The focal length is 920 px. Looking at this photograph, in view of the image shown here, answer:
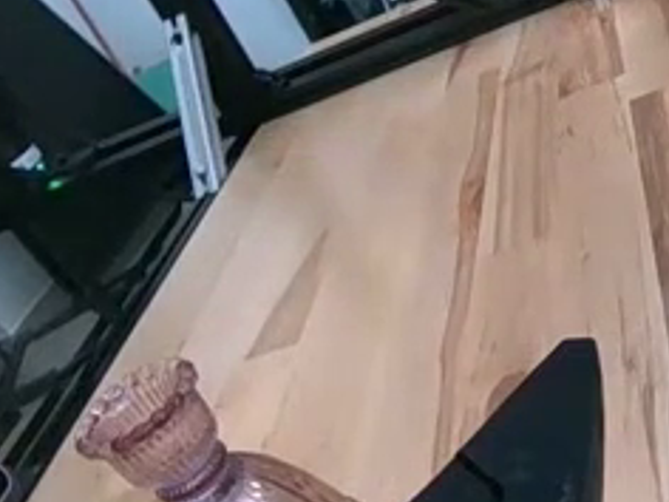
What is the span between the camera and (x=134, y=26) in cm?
359.7

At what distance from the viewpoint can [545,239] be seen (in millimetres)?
430

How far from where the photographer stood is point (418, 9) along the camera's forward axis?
80.1 centimetres

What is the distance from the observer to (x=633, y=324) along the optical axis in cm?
34.6

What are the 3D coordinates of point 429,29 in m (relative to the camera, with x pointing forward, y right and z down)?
(0.752, 0.078, -0.181)

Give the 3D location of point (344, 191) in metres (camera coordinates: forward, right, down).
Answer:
(0.602, 0.009, -0.038)

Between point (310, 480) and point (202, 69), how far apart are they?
0.511 metres

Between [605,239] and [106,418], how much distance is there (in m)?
0.222

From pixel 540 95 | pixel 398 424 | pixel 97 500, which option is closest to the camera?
pixel 398 424

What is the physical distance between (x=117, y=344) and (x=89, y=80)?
116.34 inches

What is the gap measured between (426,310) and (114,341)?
9.00 inches

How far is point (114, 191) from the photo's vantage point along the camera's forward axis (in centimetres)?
91.2

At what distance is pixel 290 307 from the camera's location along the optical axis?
1.668 ft

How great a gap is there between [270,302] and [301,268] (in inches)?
1.12

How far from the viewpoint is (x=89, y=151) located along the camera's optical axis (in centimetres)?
94.4

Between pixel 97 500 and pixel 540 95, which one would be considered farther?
pixel 540 95

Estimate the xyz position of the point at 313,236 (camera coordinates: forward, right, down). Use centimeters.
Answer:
(57.1, -1.0, -0.9)

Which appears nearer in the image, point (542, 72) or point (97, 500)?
point (97, 500)

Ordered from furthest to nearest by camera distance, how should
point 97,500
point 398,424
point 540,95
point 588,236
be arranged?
point 540,95 > point 97,500 > point 588,236 > point 398,424

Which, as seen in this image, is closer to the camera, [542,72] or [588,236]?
[588,236]

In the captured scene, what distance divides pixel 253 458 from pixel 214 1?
1.767 ft

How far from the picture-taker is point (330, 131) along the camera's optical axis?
0.715 m

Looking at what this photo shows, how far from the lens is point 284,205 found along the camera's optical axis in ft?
2.081
